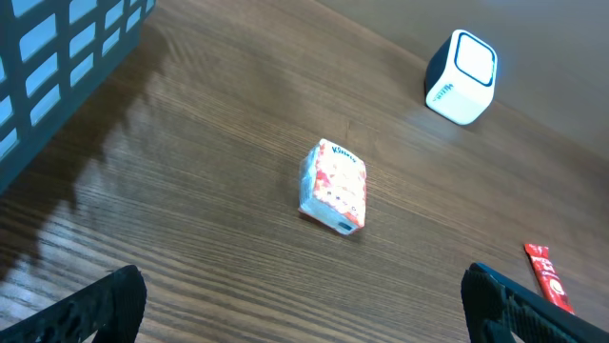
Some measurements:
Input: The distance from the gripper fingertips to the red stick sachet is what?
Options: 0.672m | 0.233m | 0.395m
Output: 0.395m
